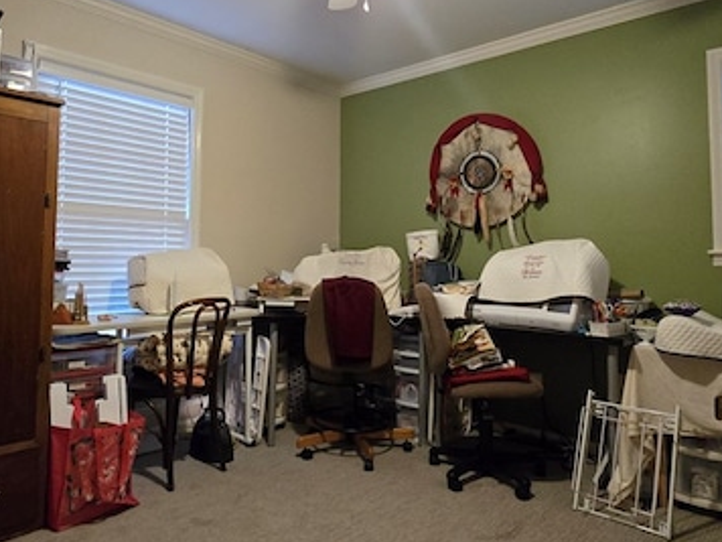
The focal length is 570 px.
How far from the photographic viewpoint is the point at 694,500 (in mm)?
2660

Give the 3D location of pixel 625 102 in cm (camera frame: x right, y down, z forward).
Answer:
(158, -102, 345)

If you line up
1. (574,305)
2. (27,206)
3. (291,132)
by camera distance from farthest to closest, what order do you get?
(291,132), (574,305), (27,206)

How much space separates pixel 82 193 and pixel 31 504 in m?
1.75

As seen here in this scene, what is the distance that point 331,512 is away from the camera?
8.46ft

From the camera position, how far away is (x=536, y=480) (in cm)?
302

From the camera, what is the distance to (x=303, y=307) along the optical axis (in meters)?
3.70

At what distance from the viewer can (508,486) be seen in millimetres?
2923

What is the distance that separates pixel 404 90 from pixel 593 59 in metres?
1.46

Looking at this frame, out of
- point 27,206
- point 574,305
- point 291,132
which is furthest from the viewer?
point 291,132

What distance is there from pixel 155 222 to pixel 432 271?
1.88 meters

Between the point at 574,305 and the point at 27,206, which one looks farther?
the point at 574,305

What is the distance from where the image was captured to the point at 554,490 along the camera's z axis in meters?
2.88

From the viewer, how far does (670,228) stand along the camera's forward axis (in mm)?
3331

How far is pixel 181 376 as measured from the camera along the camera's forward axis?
9.60ft

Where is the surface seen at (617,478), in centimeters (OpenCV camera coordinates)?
(115, 92, 271)

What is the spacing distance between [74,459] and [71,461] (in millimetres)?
12

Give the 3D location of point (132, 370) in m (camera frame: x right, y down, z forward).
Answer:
(-1.24, 0.53, 3.07)

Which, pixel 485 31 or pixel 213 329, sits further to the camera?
pixel 485 31

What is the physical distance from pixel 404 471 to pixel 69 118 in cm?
274

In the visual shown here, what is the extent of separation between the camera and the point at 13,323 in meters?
2.26

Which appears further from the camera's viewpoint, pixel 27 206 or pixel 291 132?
pixel 291 132

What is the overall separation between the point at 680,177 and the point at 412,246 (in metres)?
1.71
